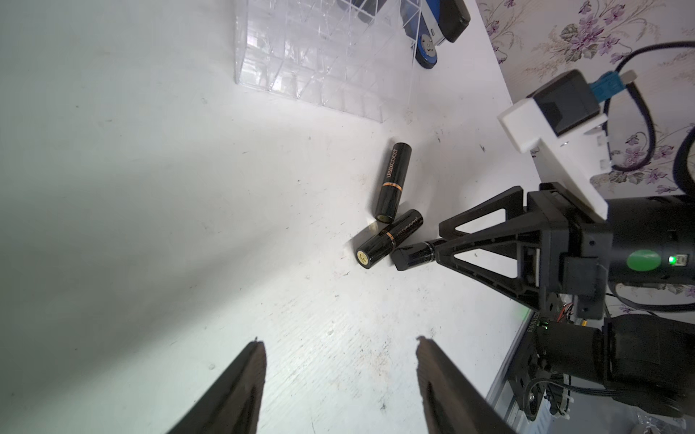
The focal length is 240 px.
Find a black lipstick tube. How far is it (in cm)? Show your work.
Position in the image: (396, 169)
Edge pixels: (383, 222), (404, 142)
Size in pixels = sqrt((404 - 383)^2 + (222 - 142)^2) = 83 px
Actual size ≈ 8.1 cm
Distance from the camera = focal length * actual size / size in pixels = 240 * 8.1 / 83 = 23.4 cm
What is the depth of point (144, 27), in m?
0.156
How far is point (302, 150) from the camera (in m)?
0.203
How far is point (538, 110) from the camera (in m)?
0.163
